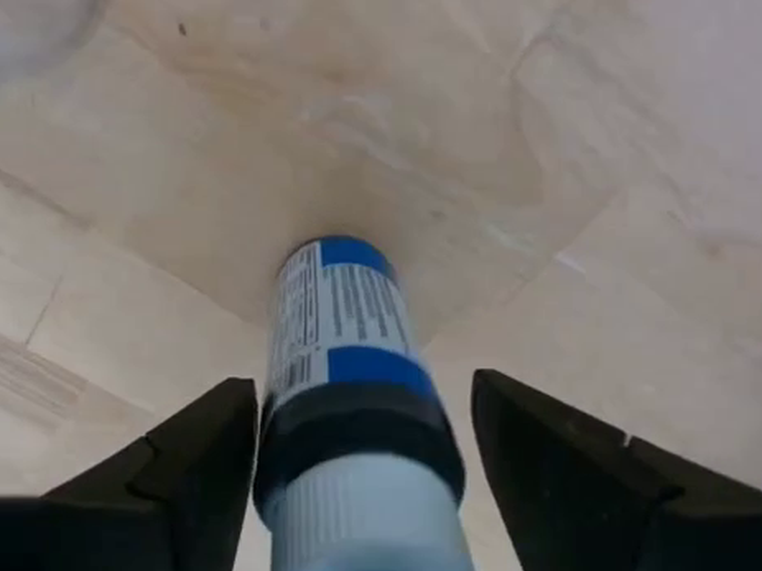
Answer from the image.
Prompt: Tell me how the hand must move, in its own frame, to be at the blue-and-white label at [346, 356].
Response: 0.5 centimetres left, 1.6 centimetres up and 1.6 centimetres back

